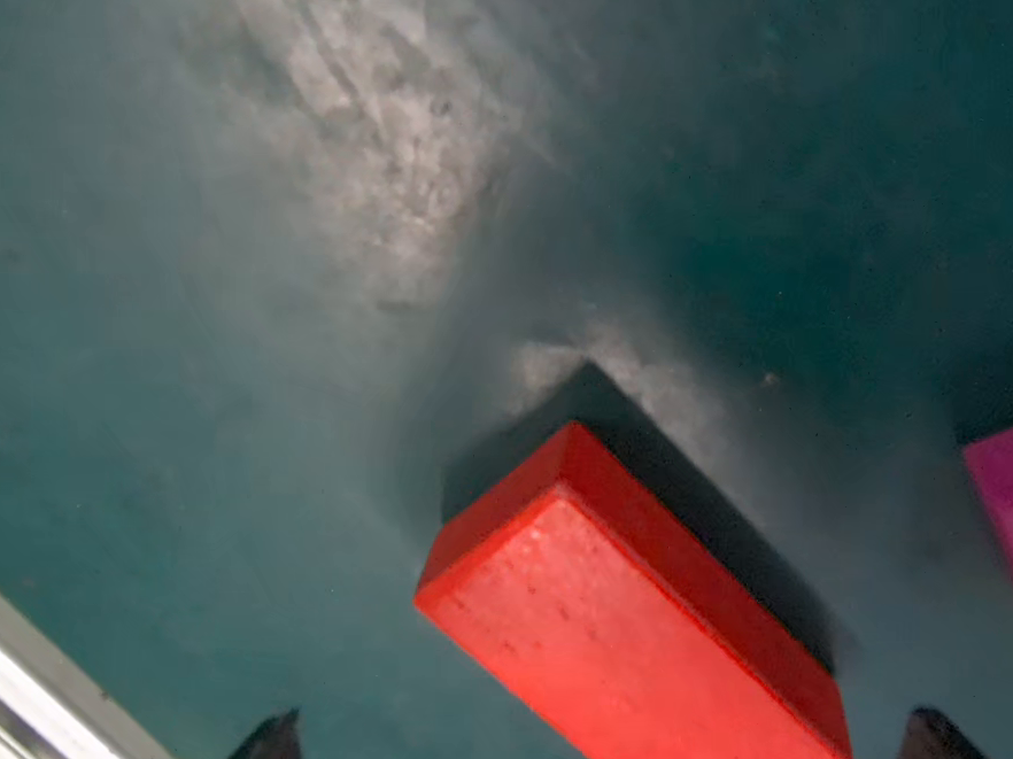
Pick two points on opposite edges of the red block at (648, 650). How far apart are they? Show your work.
Physical size ≈ 3.2 cm
Edges: (565, 735), (727, 571)
Apparent size = sqrt((727 - 565)^2 + (735 - 571)^2) = 231 px
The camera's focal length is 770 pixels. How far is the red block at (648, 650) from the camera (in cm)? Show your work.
Distance from the camera = focal length * physical size / apparent size = 770 * 3.2 / 231 = 10.7 cm
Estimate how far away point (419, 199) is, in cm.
9.9
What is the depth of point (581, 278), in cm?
10.0
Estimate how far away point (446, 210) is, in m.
0.099
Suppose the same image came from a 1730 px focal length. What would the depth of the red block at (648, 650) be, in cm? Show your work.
Distance from the camera = focal length * physical size / apparent size = 1730 * 3.2 / 231 = 24.0 cm
